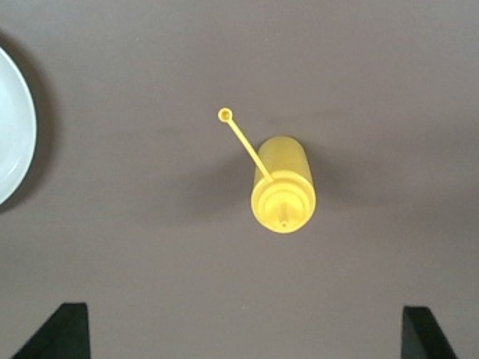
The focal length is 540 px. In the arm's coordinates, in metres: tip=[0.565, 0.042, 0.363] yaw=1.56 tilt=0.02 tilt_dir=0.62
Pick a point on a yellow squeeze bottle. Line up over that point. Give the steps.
Yellow squeeze bottle: pixel (283, 196)
Spot straight below the gripper: (263, 162)
Offset right in the picture ≈ 0.014 m
Offset up in the picture ≈ -0.021 m
Picture right, in the arm's axes = (cos(yaw), sin(yaw)) = (cos(1.56), sin(1.56)) = (0.011, 1.000)
Picture up, in the arm's axes = (-sin(yaw), cos(yaw)) = (-1.000, 0.011)
Move = offset right * picture right + offset up * picture up = 0.014 * (0.011, 1.000) + (-0.021) * (-1.000, 0.011) = (0.021, 0.014) m
Target = tip + move = (0.565, 0.042) + (0.021, 0.014) = (0.586, 0.056) m
Length of the move = sqrt(0.021^2 + 0.014^2) = 0.025 m
Lined up already (within 0.02 m)? 0.025 >= 0.02, so no
